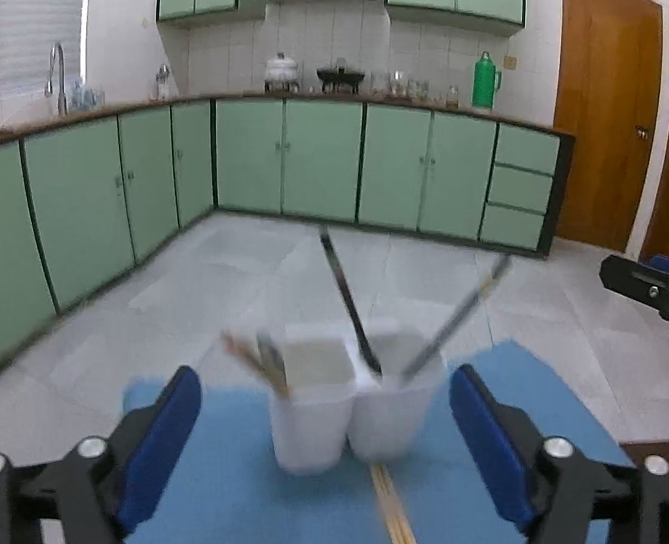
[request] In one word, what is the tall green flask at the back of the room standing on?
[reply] Countertop
[request] what is distance of the point at (544,299) to the camera
Roughly is fine. Spell it out.
[reply] One hundred seventy centimetres
[request] Does the point at (543,482) lie farther from the camera than the white two-compartment utensil holder at pixel (344,407)? True or false?
[reply] False
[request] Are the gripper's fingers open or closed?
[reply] The gripper is open.
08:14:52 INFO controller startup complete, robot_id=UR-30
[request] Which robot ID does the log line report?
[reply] The log line reports the robot ID UR-30.
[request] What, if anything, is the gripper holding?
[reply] Nothing
